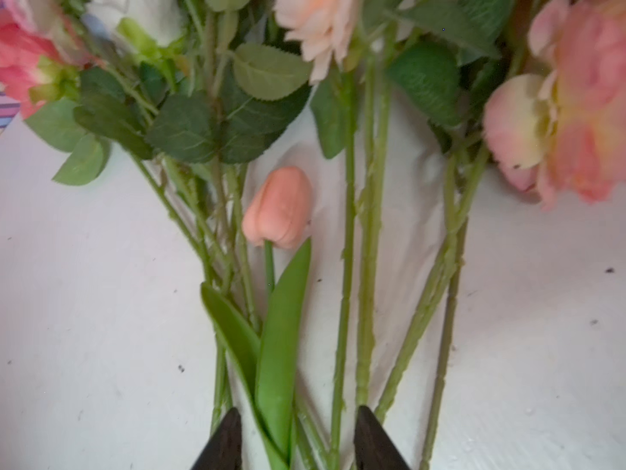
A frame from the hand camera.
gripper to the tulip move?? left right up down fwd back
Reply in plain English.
0.5 cm left, 4.1 cm up and 8.4 cm forward, relative to the hand.

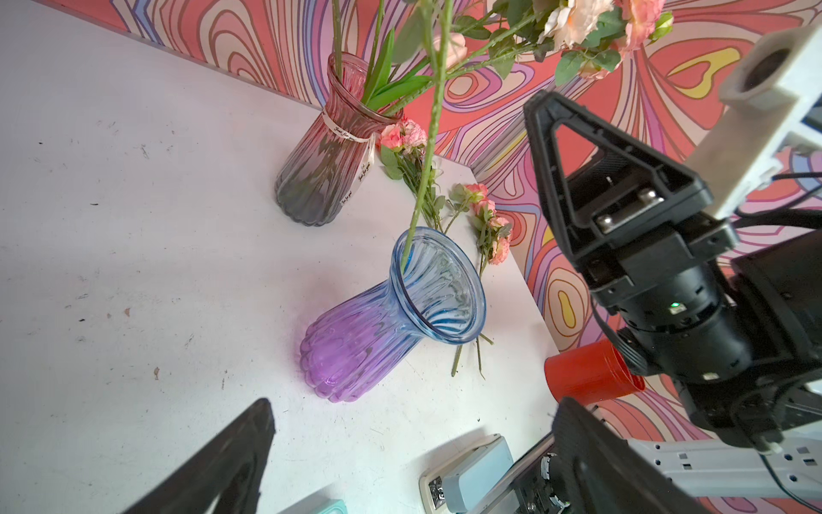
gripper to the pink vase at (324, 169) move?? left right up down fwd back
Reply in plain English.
11.4 cm left, 0.9 cm up and 32.6 cm forward, relative to the hand.

